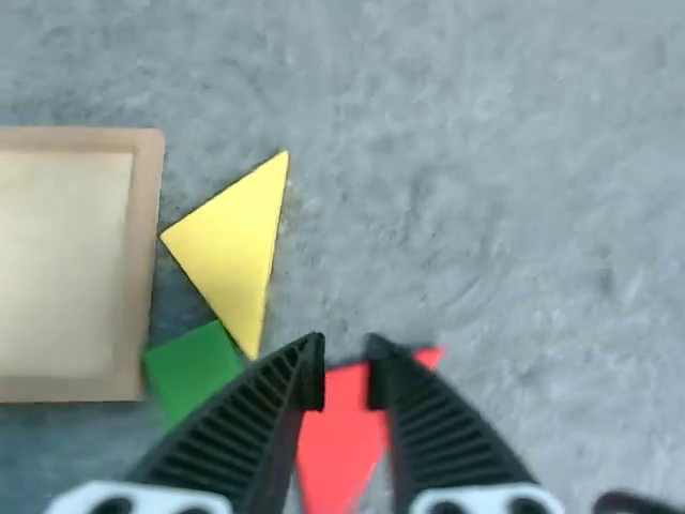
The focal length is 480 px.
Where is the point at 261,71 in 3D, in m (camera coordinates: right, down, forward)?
(-0.047, -0.093, 0.242)

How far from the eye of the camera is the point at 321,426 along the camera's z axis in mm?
196

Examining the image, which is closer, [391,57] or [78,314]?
[78,314]

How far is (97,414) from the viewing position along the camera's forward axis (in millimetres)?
197

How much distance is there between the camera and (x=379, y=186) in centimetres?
22.8

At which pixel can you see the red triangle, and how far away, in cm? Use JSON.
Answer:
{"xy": [337, 429], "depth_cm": 19.6}

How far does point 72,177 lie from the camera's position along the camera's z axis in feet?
0.716

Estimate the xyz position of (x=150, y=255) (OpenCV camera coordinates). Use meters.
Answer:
(-0.090, -0.001, 0.214)

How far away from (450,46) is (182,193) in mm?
154

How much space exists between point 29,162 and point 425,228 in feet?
0.599

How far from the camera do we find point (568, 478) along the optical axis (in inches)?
7.83

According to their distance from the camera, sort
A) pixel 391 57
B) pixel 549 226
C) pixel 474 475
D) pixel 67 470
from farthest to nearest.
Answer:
pixel 391 57
pixel 549 226
pixel 67 470
pixel 474 475

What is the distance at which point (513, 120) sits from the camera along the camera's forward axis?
24.2 centimetres

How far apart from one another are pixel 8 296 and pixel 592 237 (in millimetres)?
260

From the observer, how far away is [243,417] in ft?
0.301

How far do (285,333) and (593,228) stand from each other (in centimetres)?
15.1

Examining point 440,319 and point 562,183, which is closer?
point 440,319

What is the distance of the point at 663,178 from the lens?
0.237m
